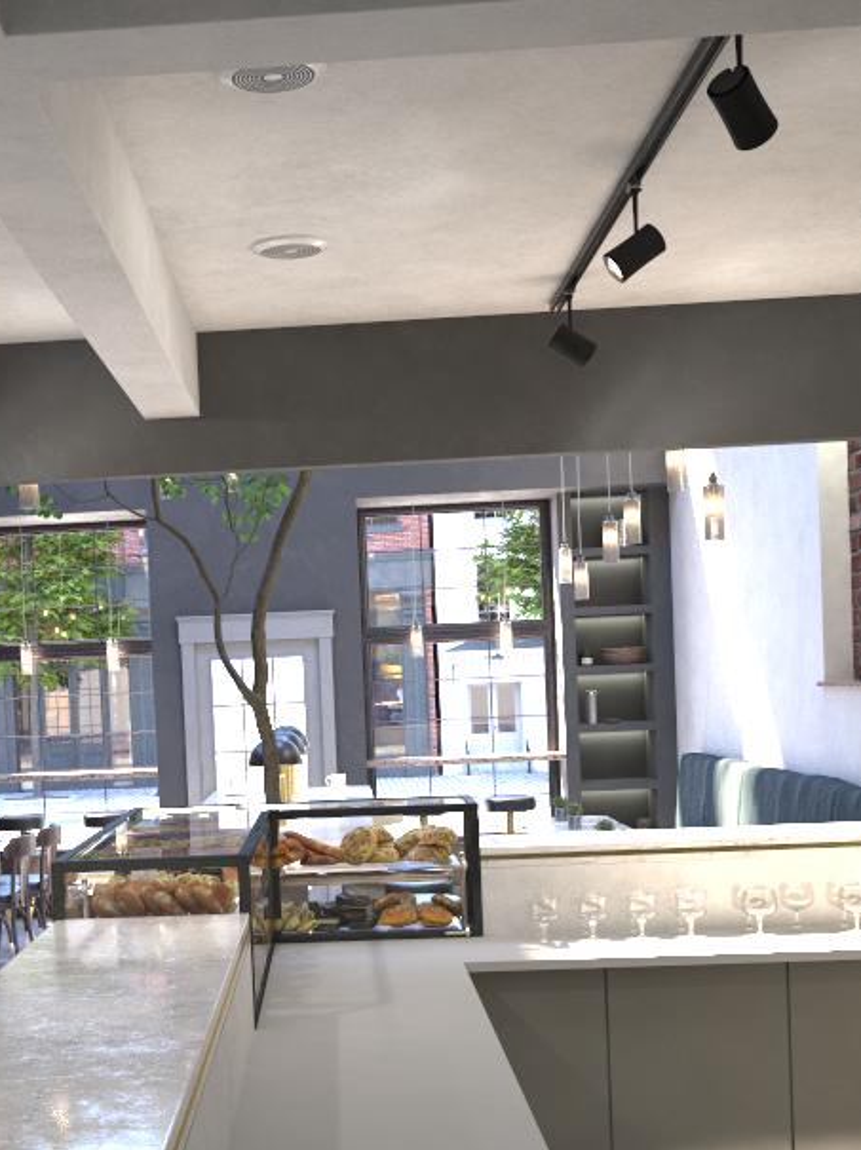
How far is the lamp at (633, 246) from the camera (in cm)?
429.0
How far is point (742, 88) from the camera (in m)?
3.15
